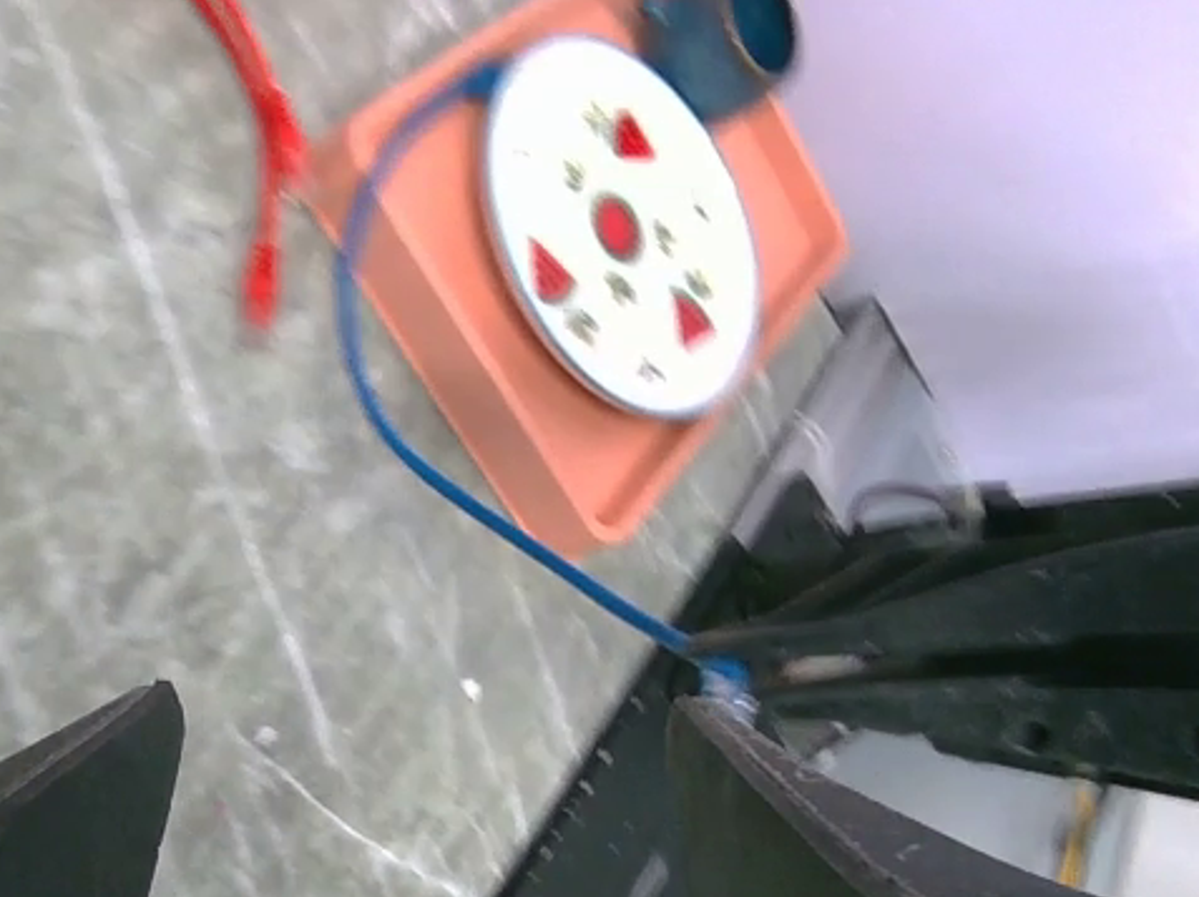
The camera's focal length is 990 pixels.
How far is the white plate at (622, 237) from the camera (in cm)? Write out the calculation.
Physical span: about 20.3 cm
Opposite edges: (529, 48), (708, 406)
Span in pixels = sqrt((708 - 529)^2 + (406 - 48)^2) = 400 px
Depth = focal length * physical span / span in pixels = 990 * 20.3 / 400 = 50.2 cm
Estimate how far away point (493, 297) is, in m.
0.483
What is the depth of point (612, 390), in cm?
49.4
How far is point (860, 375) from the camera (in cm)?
71.1
